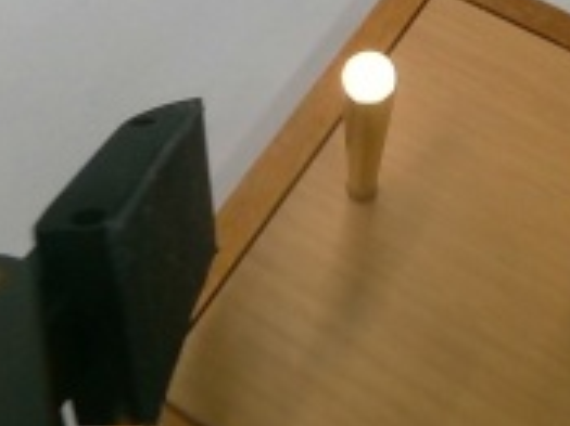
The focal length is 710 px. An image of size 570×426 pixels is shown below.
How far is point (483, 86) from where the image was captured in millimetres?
141

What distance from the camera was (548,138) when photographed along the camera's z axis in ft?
0.44

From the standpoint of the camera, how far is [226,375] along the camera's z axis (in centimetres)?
12.0

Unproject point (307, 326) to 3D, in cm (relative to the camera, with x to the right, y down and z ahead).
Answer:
(0.4, 1.9, 12.2)

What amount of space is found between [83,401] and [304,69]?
108mm

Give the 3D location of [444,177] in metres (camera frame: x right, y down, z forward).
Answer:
(0.031, -0.007, 0.132)

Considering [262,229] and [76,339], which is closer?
[76,339]

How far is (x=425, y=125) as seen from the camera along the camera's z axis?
0.14 m

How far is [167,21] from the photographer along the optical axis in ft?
0.58

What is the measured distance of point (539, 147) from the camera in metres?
0.13

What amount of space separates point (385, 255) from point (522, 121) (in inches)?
1.59

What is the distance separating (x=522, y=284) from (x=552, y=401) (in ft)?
0.07

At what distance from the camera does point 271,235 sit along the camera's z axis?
5.09 inches

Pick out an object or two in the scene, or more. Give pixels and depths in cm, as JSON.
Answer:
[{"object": "small brass peg", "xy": [366, 131], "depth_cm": 11.3}, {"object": "board", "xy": [513, 320], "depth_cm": 12.0}]

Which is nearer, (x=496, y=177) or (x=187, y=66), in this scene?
(x=496, y=177)

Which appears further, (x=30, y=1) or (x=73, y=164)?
(x=30, y=1)

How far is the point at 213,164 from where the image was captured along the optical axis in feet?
0.53

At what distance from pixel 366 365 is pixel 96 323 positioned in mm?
55
